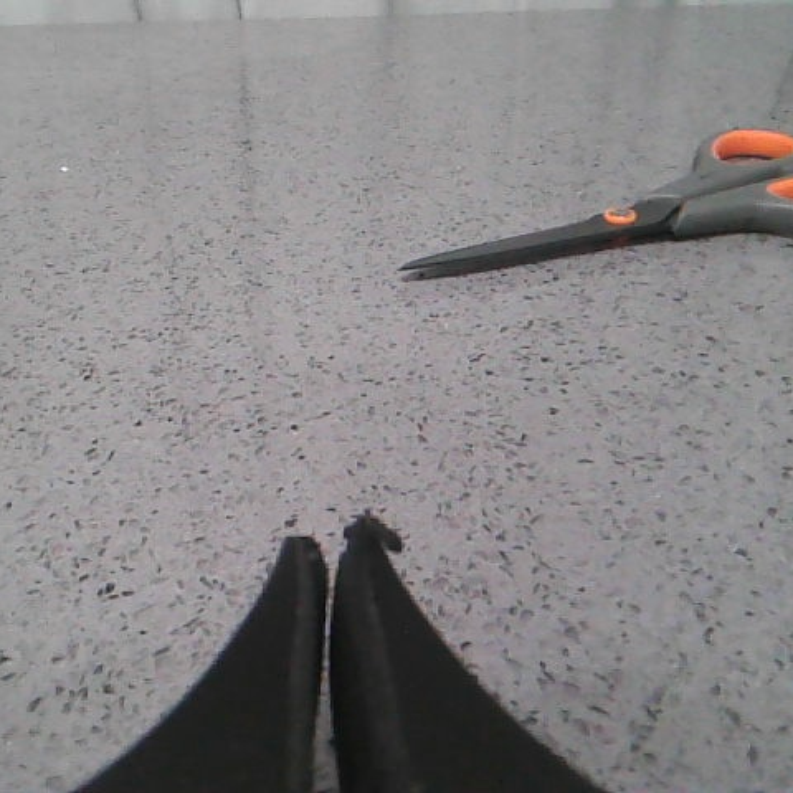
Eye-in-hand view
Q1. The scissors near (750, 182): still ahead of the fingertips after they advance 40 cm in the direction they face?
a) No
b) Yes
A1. a

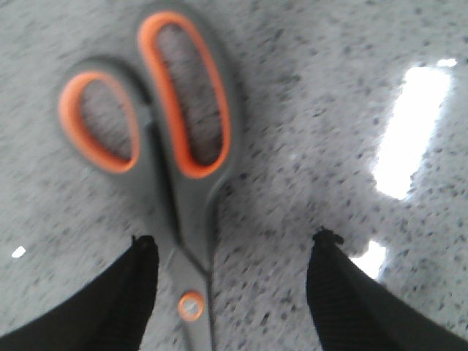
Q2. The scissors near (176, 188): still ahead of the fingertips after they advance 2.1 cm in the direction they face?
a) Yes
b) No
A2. a

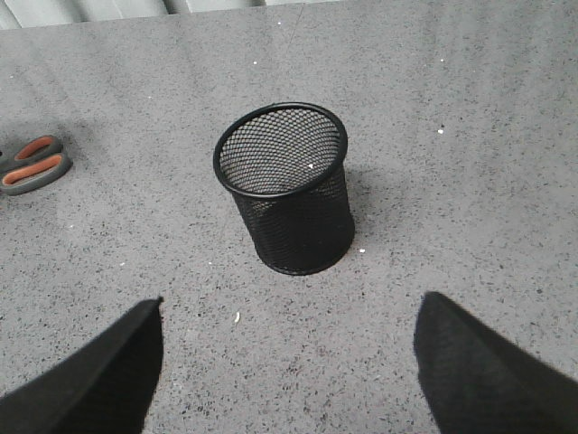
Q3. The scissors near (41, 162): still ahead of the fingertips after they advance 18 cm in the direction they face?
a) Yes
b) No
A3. a

